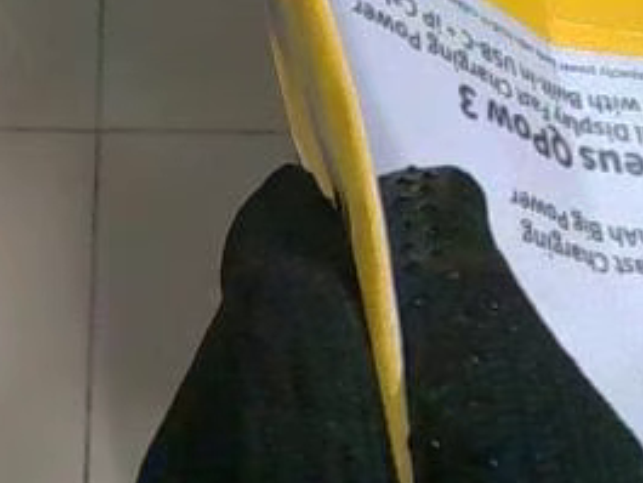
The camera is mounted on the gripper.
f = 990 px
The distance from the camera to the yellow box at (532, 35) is 14.1 cm.
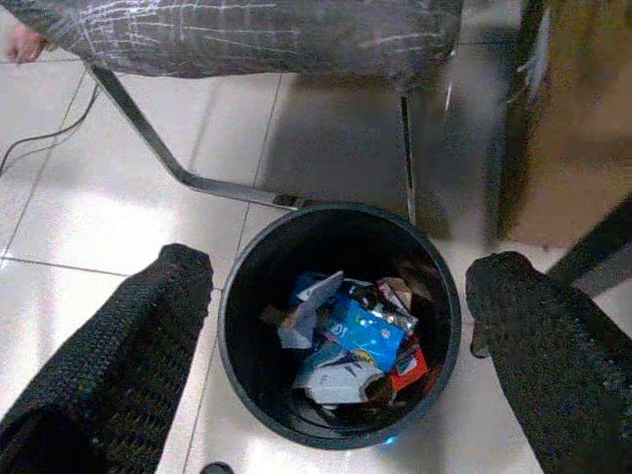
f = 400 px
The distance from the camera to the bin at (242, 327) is 48.5 cm.
